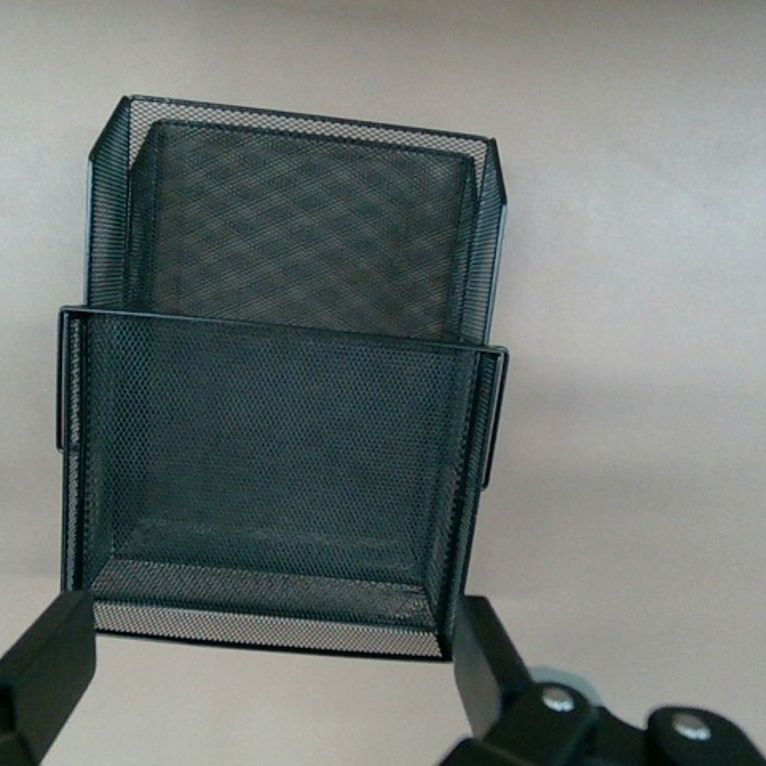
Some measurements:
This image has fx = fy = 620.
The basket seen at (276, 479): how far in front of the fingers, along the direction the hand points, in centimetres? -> Around 34.1 centimetres
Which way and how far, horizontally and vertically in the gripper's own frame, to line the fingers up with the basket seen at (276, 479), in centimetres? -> Left 2.3 centimetres, down 5.7 centimetres
